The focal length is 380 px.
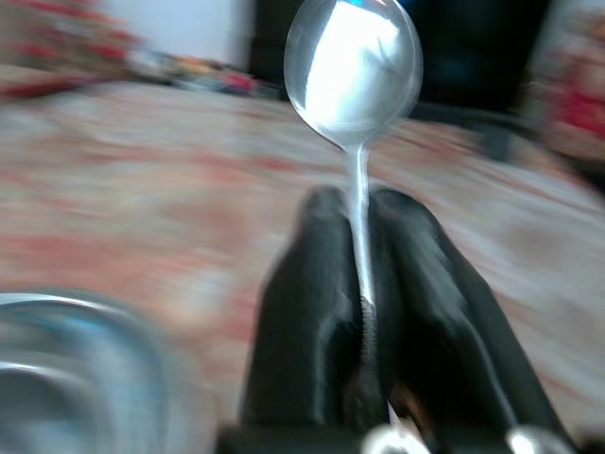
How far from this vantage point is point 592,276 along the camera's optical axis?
0.307 metres

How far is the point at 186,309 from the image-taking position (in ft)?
0.782

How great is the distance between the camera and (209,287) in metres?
0.260

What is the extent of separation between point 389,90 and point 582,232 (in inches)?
14.59

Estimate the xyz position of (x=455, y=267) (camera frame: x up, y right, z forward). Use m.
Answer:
(-0.007, 0.026, 0.065)

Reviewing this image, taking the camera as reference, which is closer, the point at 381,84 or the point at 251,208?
the point at 381,84

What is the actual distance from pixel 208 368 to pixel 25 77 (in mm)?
979

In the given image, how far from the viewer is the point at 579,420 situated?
192mm

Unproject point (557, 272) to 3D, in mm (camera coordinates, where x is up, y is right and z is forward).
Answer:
(-40, 207, 309)

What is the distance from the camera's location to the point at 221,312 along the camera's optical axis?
9.41 inches

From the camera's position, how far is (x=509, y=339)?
0.208ft

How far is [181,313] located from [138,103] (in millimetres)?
694

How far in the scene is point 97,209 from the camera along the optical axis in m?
0.340

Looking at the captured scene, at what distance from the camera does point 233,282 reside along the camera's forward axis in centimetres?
26.6

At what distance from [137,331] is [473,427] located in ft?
0.493

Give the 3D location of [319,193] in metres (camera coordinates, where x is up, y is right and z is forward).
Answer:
(0.007, 0.004, 0.090)

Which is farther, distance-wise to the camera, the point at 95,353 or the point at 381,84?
the point at 95,353

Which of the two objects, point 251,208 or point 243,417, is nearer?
point 243,417

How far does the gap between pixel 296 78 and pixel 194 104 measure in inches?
29.92

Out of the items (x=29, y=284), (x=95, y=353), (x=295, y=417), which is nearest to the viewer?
(x=295, y=417)

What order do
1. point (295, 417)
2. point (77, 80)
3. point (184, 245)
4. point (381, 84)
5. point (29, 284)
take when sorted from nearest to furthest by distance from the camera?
point (295, 417)
point (381, 84)
point (29, 284)
point (184, 245)
point (77, 80)

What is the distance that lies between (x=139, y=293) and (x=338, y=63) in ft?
0.647

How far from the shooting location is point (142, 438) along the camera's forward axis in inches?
5.33
